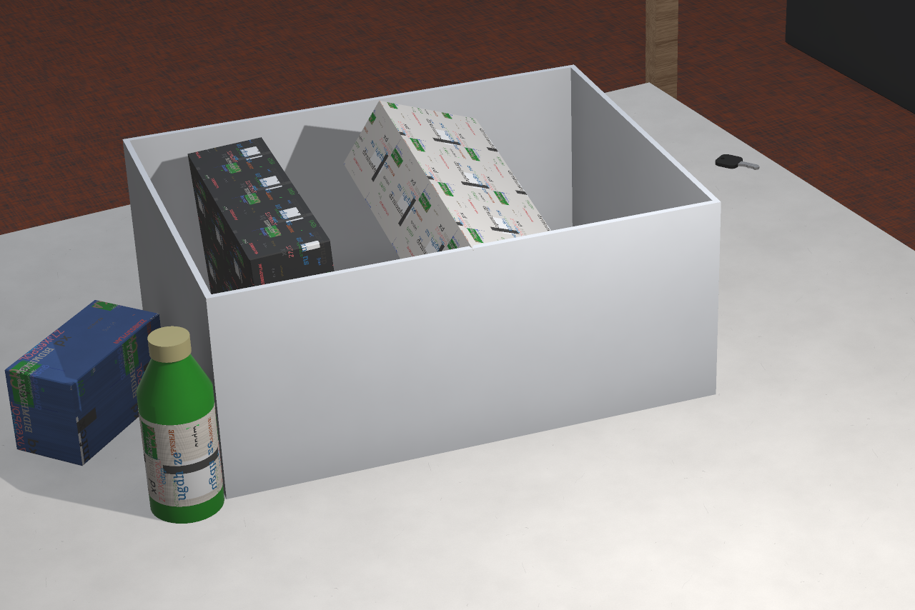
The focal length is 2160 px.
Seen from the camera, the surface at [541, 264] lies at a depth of 161 cm.
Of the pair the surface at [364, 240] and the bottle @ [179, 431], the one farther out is the surface at [364, 240].
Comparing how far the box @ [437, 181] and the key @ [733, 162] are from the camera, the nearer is the box.
